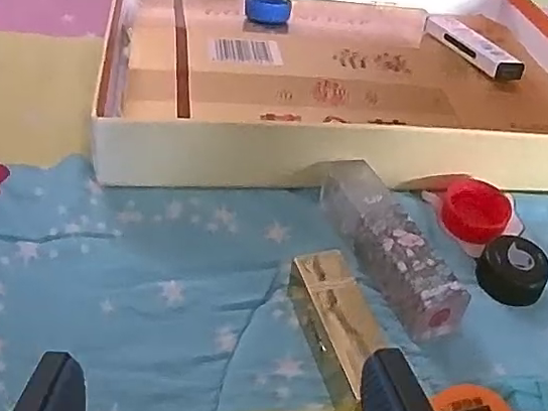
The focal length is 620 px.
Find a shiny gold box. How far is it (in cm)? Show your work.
Position in the image: (341, 328)
Endpoints: (312, 348), (376, 322)
Apparent size = √((376 - 312)² + (348 - 322)²) = 69 px
Real size ≈ 2.2 cm
Distance = focal length · real size / apparent size = 620 · 2.2 / 69 = 19.8 cm
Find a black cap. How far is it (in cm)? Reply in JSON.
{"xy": [515, 270], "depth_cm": 22.0}
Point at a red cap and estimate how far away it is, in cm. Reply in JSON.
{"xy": [475, 211], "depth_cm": 25.6}
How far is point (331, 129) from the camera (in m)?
0.246
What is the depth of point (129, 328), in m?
0.200
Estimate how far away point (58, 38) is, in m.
0.356
